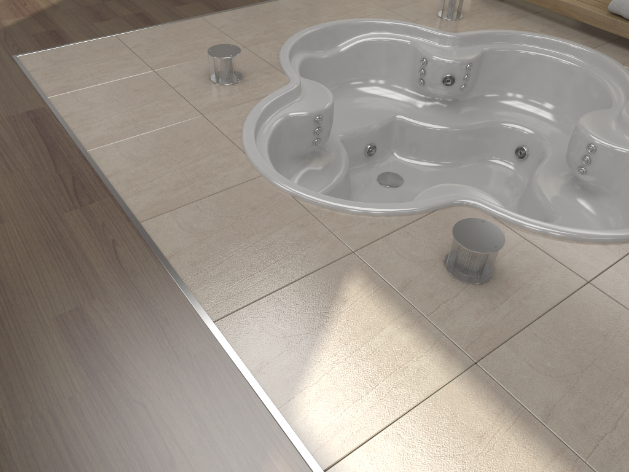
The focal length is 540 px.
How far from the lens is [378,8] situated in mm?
3281

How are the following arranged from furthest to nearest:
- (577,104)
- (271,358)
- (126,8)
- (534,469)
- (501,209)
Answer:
(126,8), (577,104), (501,209), (271,358), (534,469)

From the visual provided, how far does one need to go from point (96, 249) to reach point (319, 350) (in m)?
0.77

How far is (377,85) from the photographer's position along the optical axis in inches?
128

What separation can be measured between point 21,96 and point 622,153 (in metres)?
2.58

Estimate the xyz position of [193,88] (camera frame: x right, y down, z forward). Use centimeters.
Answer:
(-55, -67, 246)

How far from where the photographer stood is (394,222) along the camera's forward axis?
1808 mm

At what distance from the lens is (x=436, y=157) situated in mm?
3158

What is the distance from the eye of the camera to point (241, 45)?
9.29ft

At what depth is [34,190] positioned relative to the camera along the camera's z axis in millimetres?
1875

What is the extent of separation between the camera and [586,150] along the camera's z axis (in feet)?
7.84

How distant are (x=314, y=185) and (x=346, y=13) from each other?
1241 mm

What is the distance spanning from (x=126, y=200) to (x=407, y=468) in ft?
4.07

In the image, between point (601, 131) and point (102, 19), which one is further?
point (102, 19)

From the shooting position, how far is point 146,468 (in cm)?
118

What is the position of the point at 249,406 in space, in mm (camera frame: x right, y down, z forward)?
(-155, 404, 1291)

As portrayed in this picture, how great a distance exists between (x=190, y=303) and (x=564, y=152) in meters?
2.24

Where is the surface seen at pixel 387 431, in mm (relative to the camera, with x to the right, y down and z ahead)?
(169, 451, 1255)

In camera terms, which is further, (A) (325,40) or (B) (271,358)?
(A) (325,40)

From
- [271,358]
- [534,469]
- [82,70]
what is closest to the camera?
[534,469]

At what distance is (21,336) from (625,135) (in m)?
2.40

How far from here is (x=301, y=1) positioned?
3.33 meters

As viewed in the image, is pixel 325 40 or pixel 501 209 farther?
pixel 325 40
